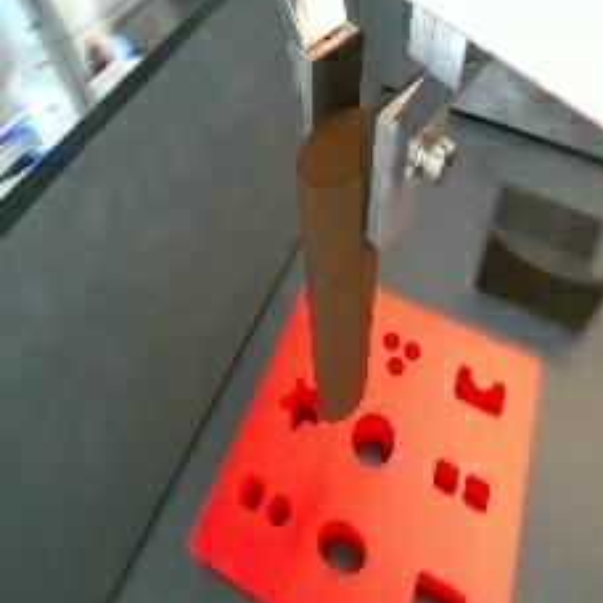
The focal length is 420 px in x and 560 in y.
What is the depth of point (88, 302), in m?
0.35
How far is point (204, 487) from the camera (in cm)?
38.4
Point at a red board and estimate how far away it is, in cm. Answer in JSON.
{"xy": [294, 517], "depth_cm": 32.4}
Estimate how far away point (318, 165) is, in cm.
12.8
